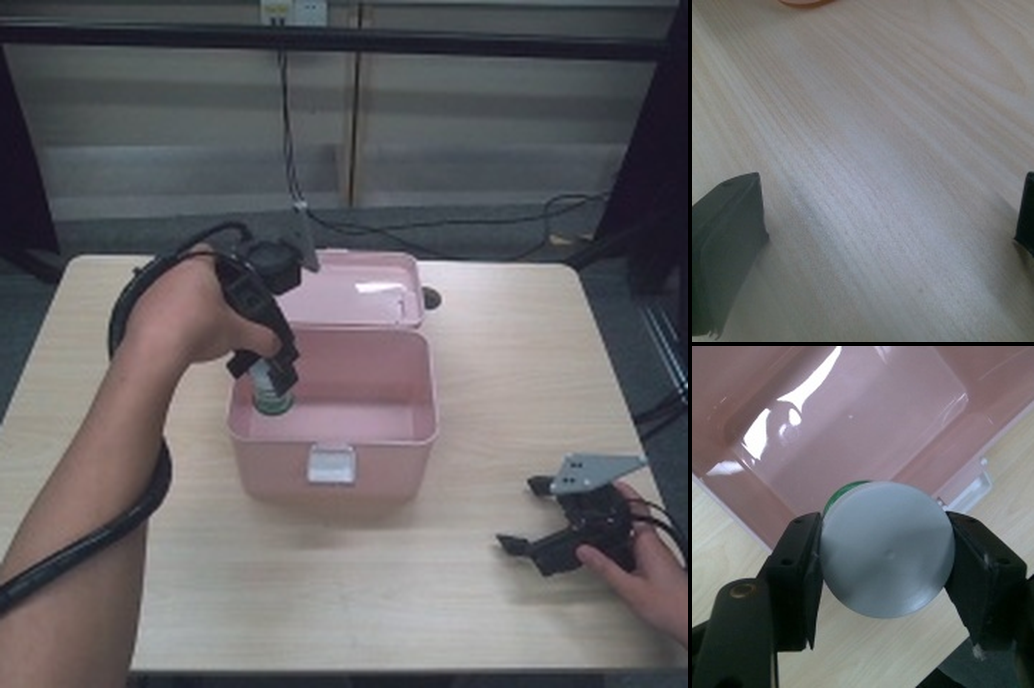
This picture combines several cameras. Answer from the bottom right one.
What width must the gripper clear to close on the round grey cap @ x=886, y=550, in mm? Close to 40 millimetres.
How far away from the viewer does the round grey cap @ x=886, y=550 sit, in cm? Roughly 9.0 centimetres.
